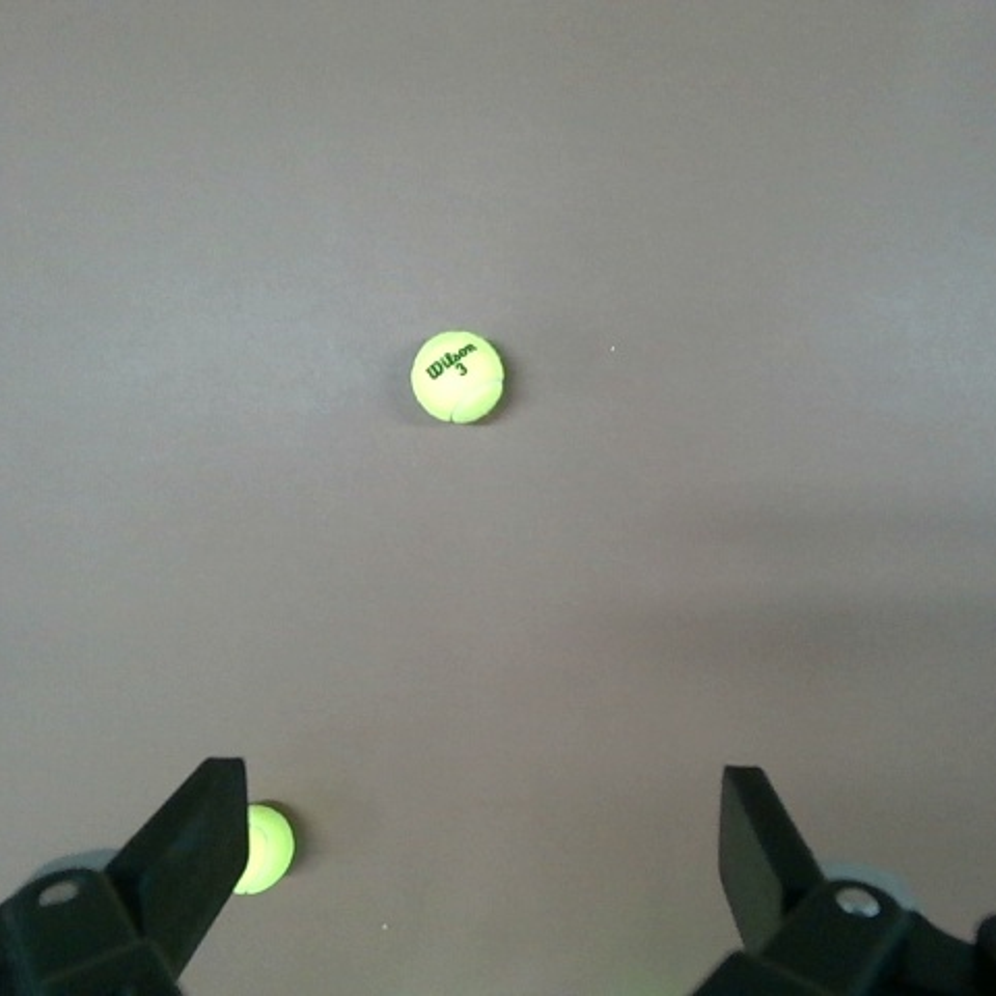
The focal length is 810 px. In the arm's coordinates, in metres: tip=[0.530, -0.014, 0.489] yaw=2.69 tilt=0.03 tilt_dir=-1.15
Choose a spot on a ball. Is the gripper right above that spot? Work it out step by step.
Ball: at (457, 374)
Where the gripper would land: (535, 540)
Offset right in the image ≈ -0.053 m
Offset up in the image ≈ 0.128 m
Image right, in the arm's axes = (cos(yaw), sin(yaw)) = (cos(2.69), sin(2.69)) = (-0.900, 0.436)
Image up, in the arm's axes = (-sin(yaw), cos(yaw)) = (-0.436, -0.900)
Move = offset right × image right + offset up × image up = -0.053 × (-0.900, 0.436) + 0.128 × (-0.436, -0.900) = (-0.008, -0.138) m
New position = tip + move = (0.530, -0.014) + (-0.008, -0.138) = (0.522, -0.152) m
Distance to move = √((-0.008)² + (-0.138)²) = 0.138 m
Lined up (within 0.02 m)? 0.138 ≥ 0.02, so no
